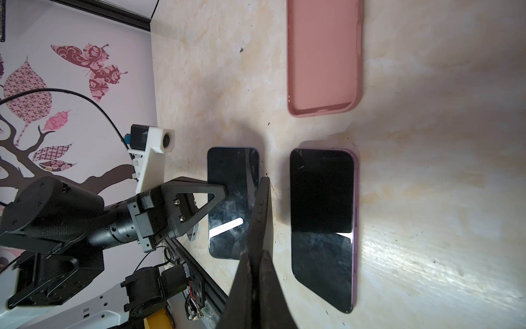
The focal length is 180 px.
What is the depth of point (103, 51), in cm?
63.8
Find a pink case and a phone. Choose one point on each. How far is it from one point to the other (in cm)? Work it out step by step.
Pink case: pixel (324, 24), depth ≈ 17.3 cm
Phone: pixel (324, 170), depth ≈ 17.7 cm
Gap across the image ≈ 12.9 cm
Depth gap = 17.7 - 17.3 = 0.4 cm
Total distance = √(gap across the image² + depth gap²) = √(12.9² + 0.4²) = 12.9 cm
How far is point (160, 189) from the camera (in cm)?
23.1
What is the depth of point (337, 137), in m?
0.174
